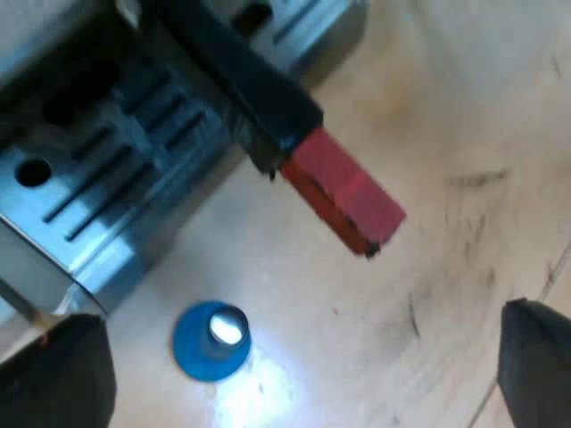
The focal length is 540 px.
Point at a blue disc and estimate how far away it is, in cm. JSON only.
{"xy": [211, 341], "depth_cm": 28.9}
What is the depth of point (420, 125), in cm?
45.4
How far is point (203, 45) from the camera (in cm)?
19.5
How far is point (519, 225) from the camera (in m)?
0.446
